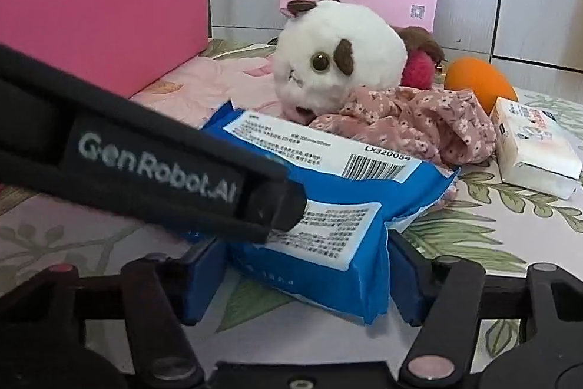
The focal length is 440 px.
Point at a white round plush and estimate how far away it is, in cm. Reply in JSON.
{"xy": [308, 92], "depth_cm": 24.2}
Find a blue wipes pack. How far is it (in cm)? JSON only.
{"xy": [363, 191], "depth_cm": 15.4}
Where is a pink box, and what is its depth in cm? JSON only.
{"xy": [115, 12], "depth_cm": 26.0}
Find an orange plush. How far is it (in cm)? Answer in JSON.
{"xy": [474, 73], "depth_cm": 27.9}
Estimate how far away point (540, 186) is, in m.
0.205
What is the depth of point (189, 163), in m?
0.080
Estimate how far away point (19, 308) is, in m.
0.069
